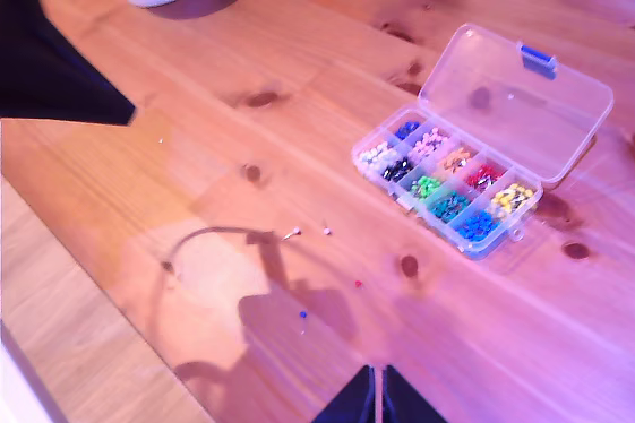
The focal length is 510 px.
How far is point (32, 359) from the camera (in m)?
0.363
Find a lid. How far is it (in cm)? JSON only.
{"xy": [529, 106], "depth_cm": 37.6}
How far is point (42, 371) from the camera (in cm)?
35.6
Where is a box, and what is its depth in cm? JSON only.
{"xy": [499, 102], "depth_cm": 38.5}
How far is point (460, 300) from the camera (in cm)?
31.3
